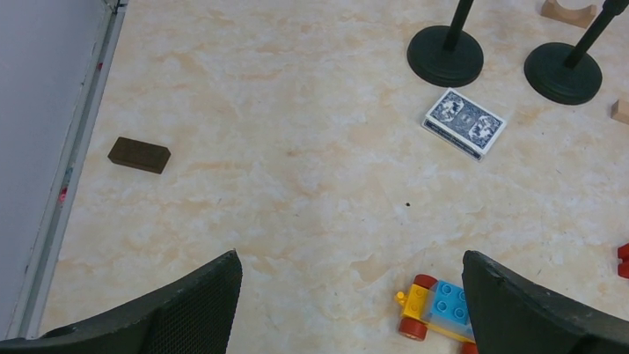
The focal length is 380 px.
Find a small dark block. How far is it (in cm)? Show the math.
Location: (136, 154)
Edge pixels: (111, 148), (167, 161)
Span in pixels = √((167 - 111)² + (161 - 148)²) = 57 px
Actual span ≈ 6.4 cm
Distance = focal length · actual span / span in pixels = 380 · 6.4 / 57 = 42.7 cm
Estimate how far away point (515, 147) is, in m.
0.492
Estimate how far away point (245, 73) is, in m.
0.513
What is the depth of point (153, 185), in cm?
43.2
